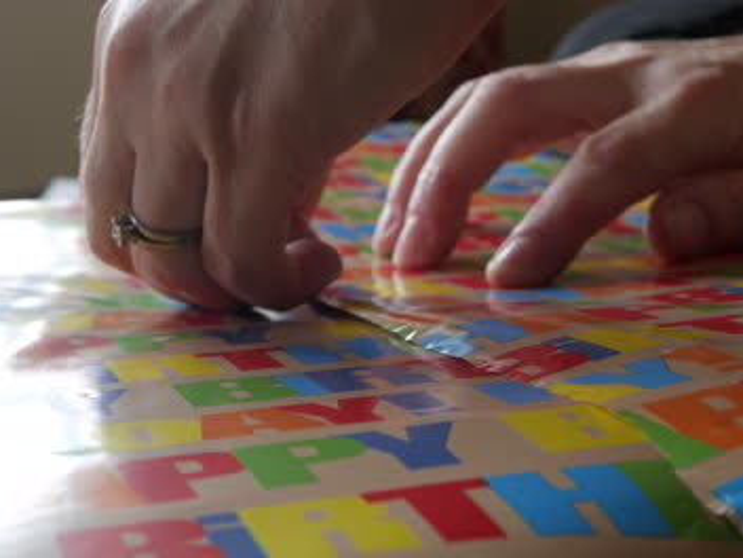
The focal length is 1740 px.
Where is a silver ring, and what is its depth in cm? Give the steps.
Position in the image: (148, 233)
Endpoints: (112, 227), (199, 239)
Size in pixels = sqrt((199 - 112)^2 + (239 - 227)^2) = 88 px
Physical size ≈ 2.0 cm
Distance from the camera = focal length * physical size / size in pixels = 1740 * 2.0 / 88 = 39.5 cm
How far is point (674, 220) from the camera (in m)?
0.455
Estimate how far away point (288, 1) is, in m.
0.360
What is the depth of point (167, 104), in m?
0.371
